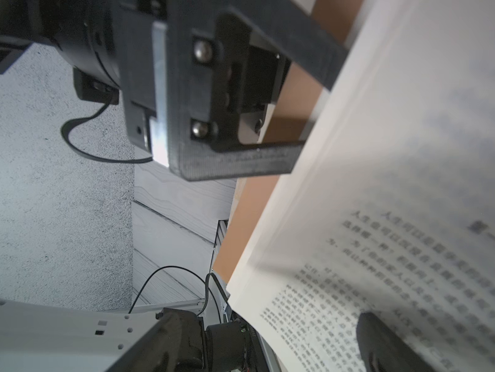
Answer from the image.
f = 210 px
Vertical direction from the tool axis to the printed page in wrist view - up
the printed page left or right of hand - right
the printed page z-depth - 7 cm
